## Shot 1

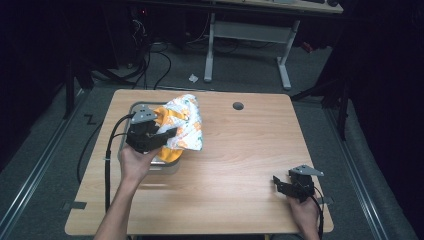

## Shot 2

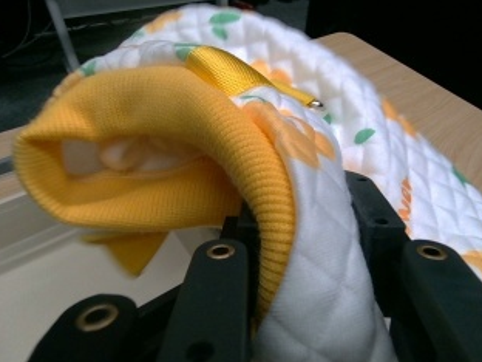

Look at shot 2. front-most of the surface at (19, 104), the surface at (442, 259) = surface at (442, 259)
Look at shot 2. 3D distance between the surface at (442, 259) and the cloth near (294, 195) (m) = 0.034
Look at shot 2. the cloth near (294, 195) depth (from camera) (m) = 0.075
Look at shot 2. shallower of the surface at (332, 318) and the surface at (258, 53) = surface at (332, 318)
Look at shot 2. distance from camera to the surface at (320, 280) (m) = 0.067
